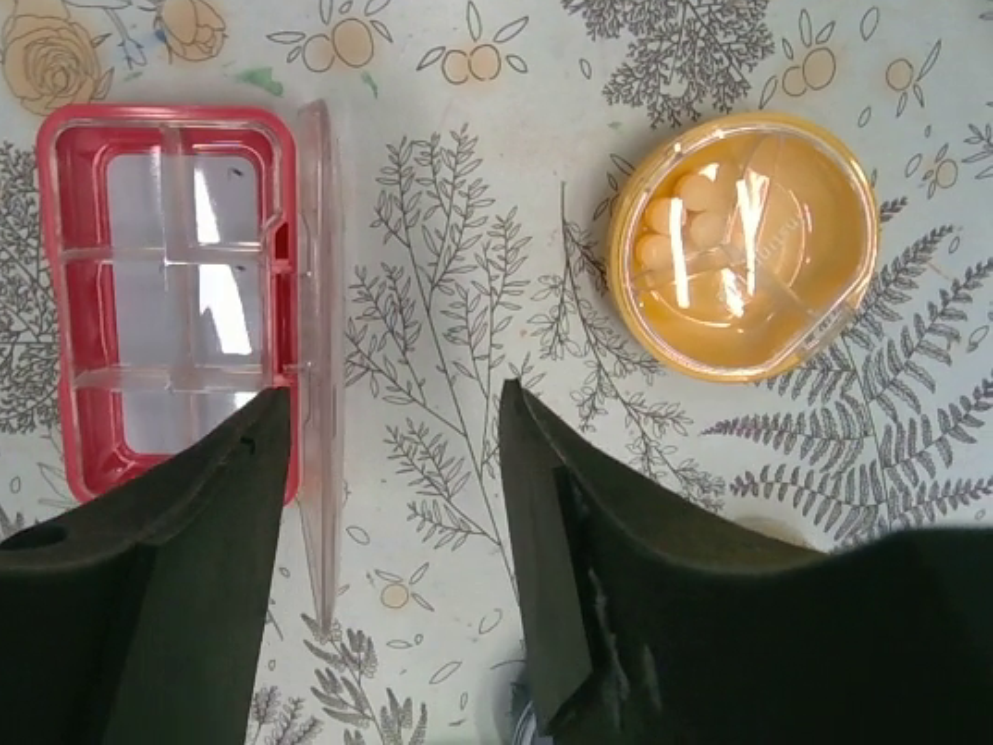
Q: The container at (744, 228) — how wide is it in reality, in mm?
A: 73
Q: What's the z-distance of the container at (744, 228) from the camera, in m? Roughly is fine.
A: 0.20
